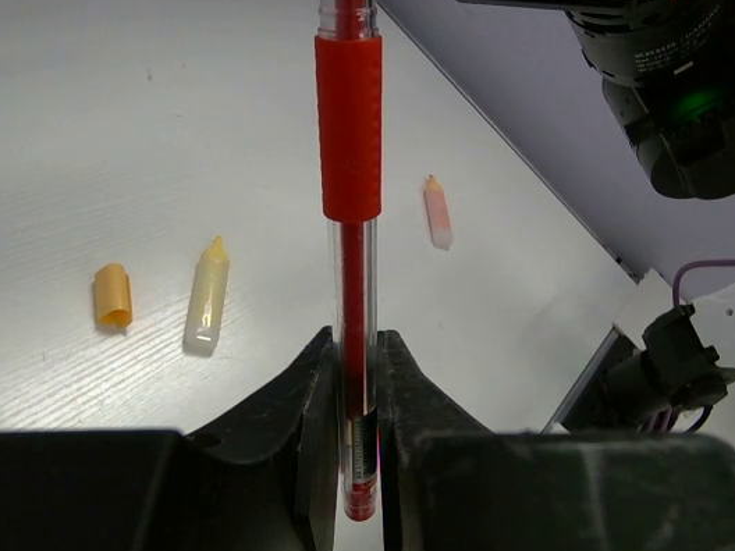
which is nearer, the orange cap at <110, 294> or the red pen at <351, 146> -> The red pen is closer to the camera.
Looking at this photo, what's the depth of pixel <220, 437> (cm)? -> 7.5cm from the camera.
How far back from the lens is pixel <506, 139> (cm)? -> That's 81.8cm.
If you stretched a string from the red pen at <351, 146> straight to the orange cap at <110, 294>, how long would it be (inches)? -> 13.3in or so.
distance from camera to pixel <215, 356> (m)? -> It's roughly 0.405m from the lens.
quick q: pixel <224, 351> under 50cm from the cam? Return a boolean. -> true
